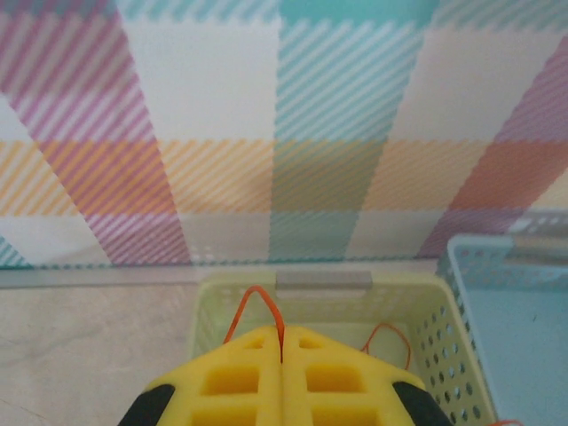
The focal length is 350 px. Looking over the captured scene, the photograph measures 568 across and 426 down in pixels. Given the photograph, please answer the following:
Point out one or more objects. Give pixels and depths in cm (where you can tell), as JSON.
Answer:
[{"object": "checked wall", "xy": [284, 133], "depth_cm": 25.8}, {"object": "yellow basket", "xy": [206, 324], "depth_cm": 28.2}, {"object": "half-hidden red-orange cable", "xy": [258, 289]}]

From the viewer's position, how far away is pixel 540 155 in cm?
29.2

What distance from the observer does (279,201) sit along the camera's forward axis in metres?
0.319

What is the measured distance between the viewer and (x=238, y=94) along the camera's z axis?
230mm

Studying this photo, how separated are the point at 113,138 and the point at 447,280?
29.8 cm

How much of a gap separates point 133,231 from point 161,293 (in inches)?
2.77

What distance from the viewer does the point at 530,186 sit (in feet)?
1.063

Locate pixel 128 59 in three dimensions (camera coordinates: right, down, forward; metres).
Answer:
(-0.090, -0.093, 0.206)

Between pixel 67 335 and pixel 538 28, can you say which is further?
pixel 67 335

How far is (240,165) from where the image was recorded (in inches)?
11.07

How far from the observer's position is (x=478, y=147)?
11.04 inches

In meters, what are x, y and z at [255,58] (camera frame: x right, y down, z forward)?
(-0.014, -0.095, 0.211)

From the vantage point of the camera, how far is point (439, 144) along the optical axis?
0.275 m

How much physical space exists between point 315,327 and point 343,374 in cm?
27.9

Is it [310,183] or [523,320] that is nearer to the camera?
[310,183]

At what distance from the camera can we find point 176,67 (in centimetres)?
21.3

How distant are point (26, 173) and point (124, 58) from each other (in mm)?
142

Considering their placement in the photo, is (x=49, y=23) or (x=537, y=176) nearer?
(x=49, y=23)
